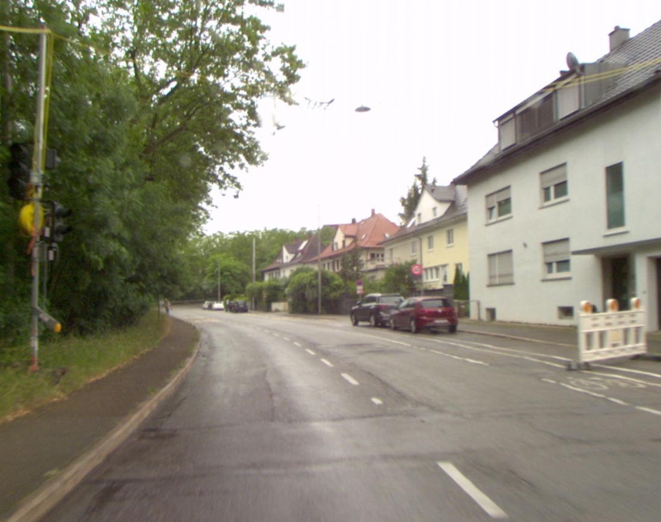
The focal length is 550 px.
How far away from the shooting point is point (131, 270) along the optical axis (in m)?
16.9

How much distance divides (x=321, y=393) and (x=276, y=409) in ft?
4.73

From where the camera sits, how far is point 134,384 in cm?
986

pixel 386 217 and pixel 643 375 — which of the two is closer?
pixel 643 375

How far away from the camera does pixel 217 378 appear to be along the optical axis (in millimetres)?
11460

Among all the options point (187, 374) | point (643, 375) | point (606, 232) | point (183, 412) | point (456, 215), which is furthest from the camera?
point (456, 215)

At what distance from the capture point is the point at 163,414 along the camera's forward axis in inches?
311

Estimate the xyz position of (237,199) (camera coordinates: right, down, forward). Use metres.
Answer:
(-4.09, -2.57, 23.61)

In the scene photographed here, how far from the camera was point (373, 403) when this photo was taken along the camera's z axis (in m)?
8.37

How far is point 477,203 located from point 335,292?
19.9 m

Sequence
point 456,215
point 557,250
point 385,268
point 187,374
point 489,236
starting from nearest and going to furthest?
point 187,374 < point 557,250 < point 489,236 < point 456,215 < point 385,268

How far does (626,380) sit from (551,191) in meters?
14.5

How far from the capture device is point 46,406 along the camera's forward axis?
7.58 meters

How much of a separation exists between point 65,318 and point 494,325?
17.1 meters

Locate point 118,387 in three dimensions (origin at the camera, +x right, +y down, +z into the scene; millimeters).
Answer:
(-3877, 2320, 9573)

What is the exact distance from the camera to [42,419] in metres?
7.02

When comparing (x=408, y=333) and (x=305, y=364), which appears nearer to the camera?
(x=305, y=364)

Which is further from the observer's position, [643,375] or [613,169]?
[613,169]

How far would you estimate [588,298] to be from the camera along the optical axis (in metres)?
20.5

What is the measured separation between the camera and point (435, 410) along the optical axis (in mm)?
7697

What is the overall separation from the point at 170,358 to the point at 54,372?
483cm

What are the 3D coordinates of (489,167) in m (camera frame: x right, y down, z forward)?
(7.29, -4.25, 26.53)

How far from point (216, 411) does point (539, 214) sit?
19.1 m
